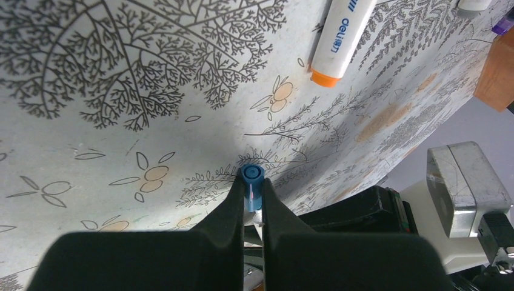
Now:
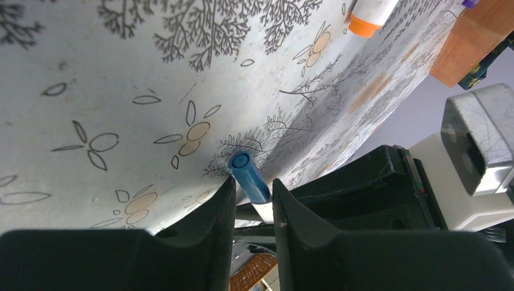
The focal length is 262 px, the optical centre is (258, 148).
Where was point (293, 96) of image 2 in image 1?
[265, 136]
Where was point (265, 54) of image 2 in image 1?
[211, 109]
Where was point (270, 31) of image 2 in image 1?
[210, 93]
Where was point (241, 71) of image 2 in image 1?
[188, 125]
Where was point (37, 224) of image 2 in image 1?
[8, 247]
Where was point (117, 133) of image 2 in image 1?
[67, 180]
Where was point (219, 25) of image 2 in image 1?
[147, 97]
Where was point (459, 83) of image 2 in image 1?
[507, 108]
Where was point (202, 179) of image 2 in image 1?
[178, 208]
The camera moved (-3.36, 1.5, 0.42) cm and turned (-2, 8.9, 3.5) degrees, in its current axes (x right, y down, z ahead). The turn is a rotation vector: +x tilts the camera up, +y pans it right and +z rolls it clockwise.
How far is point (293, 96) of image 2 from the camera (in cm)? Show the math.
In image 1: (265, 136)
Lens distortion: small
With the camera's turn undone = (265, 136) rotated by (2, -8.9, -3.5) degrees = (223, 128)
Disparity in x = 223 - 293 = -70 px
Pixels from centre = 223 - 258 = -35 px
Depth = (focal length * move right - pixels from centre * move ahead) / disparity = (262 * (-3.36) - (-35) * 0.42) / (-70) = (-880.32 - (-14.7)) / (-70) = -865.62 / (-70) = 12.4 cm
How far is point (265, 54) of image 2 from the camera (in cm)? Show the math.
In image 1: (211, 109)
Lens distortion: small
With the camera's turn undone = (211, 109) rotated by (2, -8.9, -3.5) degrees = (164, 102)
Disparity in x = 164 - 265 = -101 px
Pixels from centre = 164 - 258 = -94 px
Depth = (focal length * move right - pixels from centre * move ahead) / disparity = (262 * (-3.36) - (-94) * 0.42) / (-101) = (-880.32 - (-39.48)) / (-101) = -840.84 / (-101) = 8.3 cm
